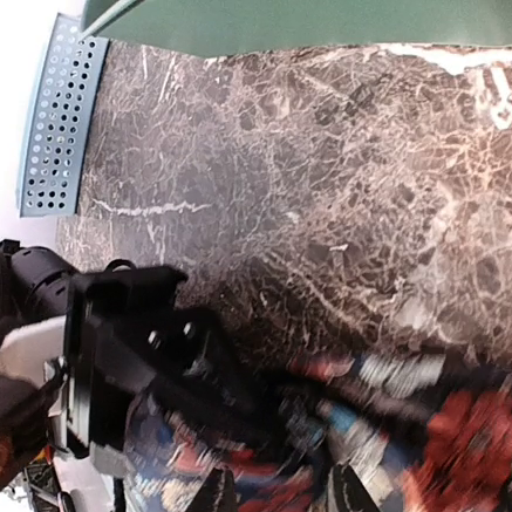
| forward reach from the jaw tips to the green tray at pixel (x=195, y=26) | 114 millimeters. |
| the green tray lateral side relative to the gripper | Left. |
| EE vertical move in image to aim at the green tray | Up. |
